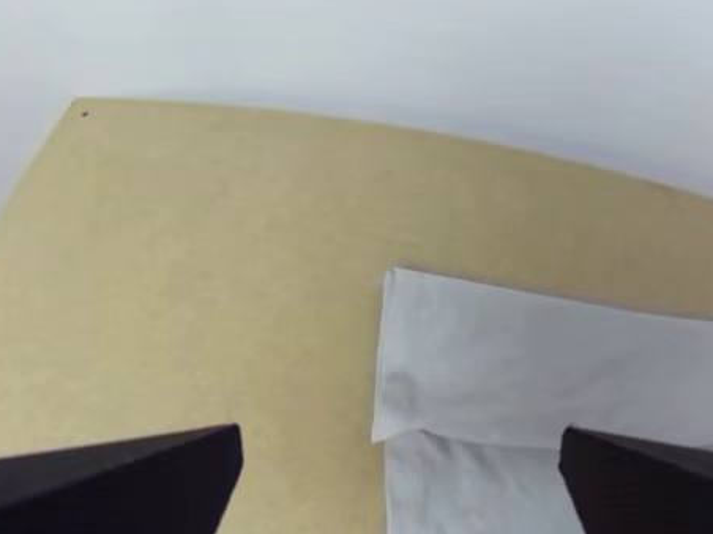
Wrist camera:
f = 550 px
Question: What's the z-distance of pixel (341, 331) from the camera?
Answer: 34.4 cm

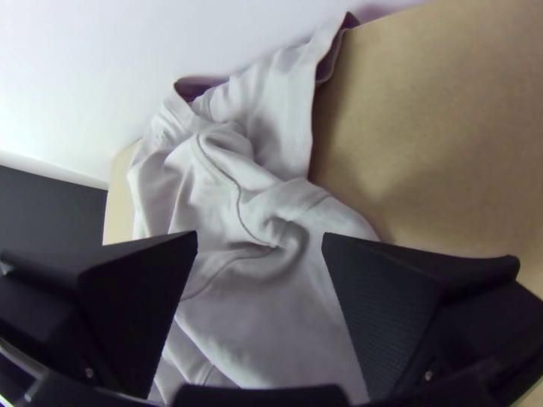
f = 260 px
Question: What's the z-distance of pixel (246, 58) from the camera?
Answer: 21.7 cm

